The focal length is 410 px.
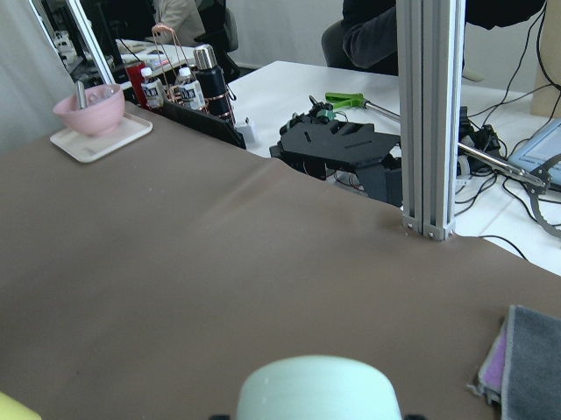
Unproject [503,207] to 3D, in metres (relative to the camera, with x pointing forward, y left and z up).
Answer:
(0.741, -0.406, 0.002)

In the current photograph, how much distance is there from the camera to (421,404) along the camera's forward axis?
39.7 cm

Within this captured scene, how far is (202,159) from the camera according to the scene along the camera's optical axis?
92.3 cm

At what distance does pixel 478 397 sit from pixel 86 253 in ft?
2.11

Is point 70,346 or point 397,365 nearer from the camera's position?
point 397,365

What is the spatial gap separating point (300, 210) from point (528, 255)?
1.214ft

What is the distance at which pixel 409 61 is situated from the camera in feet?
1.48

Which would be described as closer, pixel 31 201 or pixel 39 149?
pixel 31 201

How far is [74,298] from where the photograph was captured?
63.3 cm

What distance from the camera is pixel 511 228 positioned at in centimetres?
69.5

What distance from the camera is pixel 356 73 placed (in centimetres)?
145.4

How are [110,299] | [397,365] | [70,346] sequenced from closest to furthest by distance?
[397,365] < [70,346] < [110,299]

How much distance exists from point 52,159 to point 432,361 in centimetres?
108.7

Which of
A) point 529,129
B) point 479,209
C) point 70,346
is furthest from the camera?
point 529,129

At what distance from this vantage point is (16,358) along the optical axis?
55.8cm

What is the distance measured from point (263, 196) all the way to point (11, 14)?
1543 mm

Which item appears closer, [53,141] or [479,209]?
[479,209]

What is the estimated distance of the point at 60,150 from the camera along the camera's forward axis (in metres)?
1.16

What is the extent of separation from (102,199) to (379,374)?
0.84 m

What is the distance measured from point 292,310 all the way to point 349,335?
0.08 m

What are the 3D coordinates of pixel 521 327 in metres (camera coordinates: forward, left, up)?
(0.428, -0.254, -0.126)

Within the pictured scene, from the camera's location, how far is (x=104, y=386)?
49.1cm

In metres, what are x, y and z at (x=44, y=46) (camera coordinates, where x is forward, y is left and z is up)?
(1.714, 1.007, 0.689)
